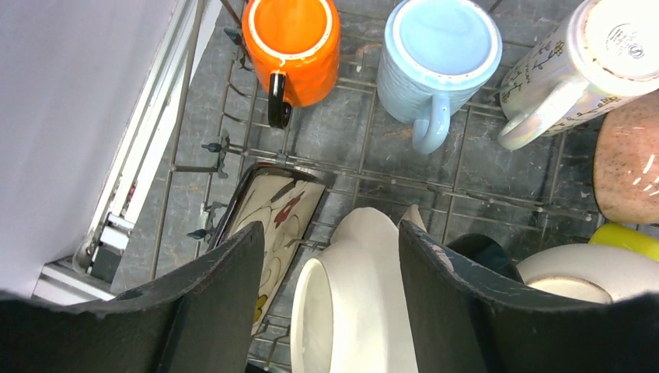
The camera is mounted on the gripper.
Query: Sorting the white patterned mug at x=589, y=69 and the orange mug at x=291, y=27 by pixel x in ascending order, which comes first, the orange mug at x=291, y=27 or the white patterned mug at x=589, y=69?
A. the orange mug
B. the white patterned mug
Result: A
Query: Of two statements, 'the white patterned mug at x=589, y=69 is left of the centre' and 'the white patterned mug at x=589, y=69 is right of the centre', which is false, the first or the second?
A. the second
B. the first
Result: B
